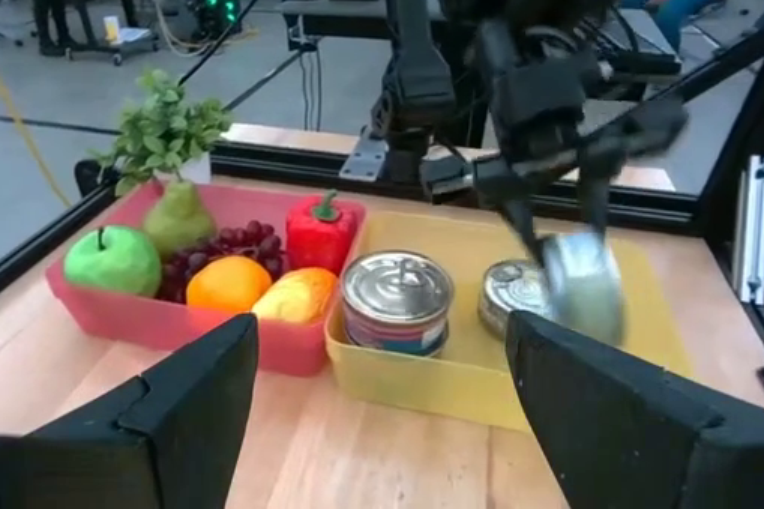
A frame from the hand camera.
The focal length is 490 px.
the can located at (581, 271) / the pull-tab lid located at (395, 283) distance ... 13.0 centimetres.
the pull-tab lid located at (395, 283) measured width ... 8.2 centimetres.
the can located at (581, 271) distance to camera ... 33.2 centimetres.
